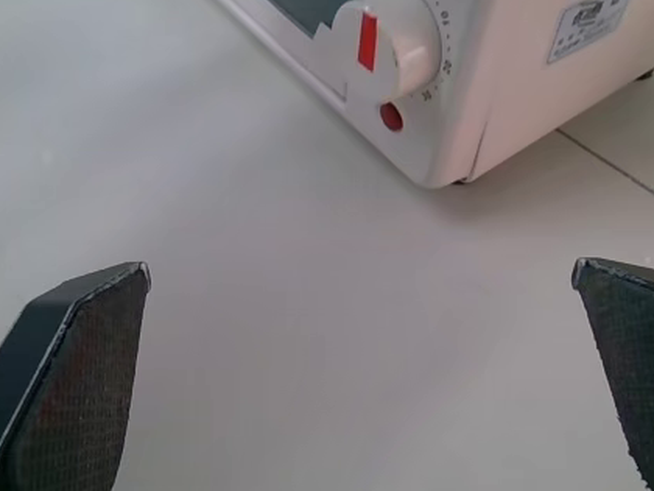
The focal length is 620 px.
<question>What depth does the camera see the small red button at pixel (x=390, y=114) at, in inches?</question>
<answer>9.9 inches</answer>
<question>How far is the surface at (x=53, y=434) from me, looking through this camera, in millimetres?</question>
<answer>64 millimetres</answer>
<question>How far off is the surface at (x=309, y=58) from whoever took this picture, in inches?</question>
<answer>11.2 inches</answer>
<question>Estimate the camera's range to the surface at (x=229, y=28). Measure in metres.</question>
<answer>0.351 metres</answer>
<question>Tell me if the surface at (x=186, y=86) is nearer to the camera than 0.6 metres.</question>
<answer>yes</answer>
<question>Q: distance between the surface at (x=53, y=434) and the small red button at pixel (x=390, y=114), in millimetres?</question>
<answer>208 millimetres</answer>
